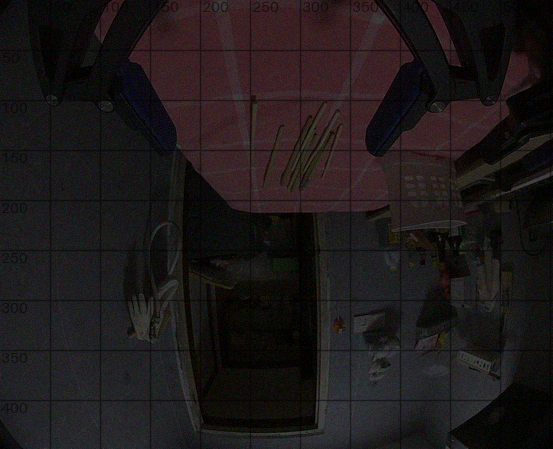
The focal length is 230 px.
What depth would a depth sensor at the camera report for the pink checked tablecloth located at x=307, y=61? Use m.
0.152m
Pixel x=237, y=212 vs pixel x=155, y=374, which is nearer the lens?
pixel x=155, y=374
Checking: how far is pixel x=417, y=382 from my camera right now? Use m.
0.916m
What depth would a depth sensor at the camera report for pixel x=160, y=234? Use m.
1.010m
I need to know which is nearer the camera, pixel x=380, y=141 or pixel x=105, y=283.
pixel x=380, y=141
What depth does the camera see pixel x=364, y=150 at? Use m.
0.329m
